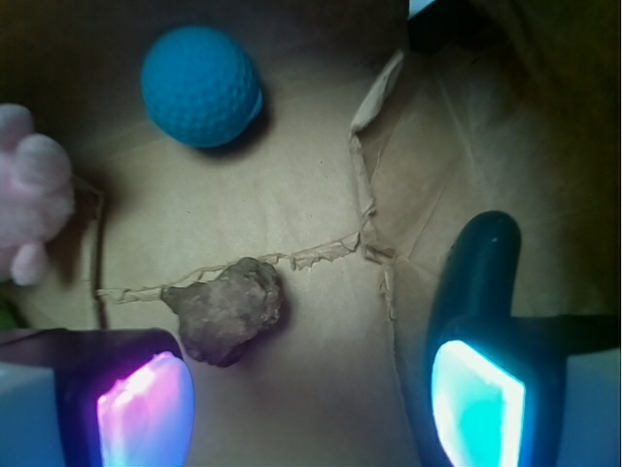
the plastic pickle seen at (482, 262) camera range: 99 millimeters
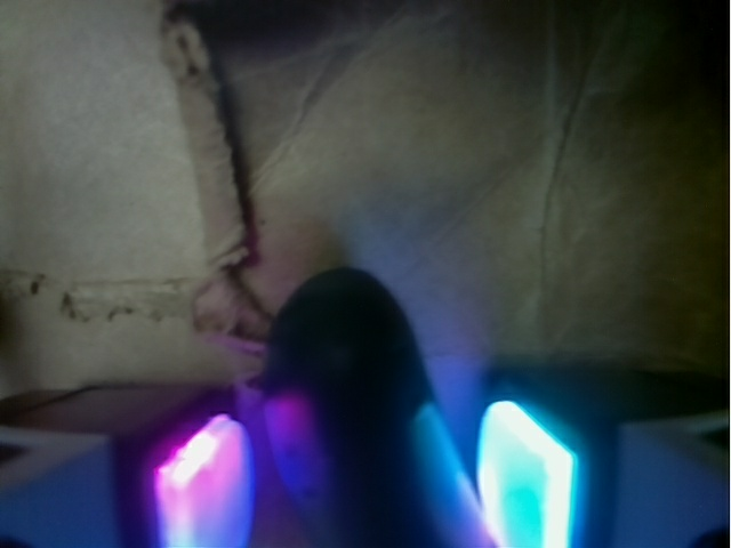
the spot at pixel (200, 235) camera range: 62 millimeters
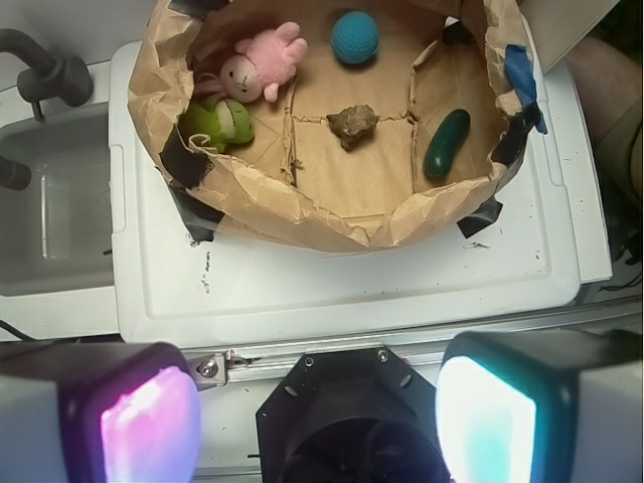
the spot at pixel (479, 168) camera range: 294 millimeters
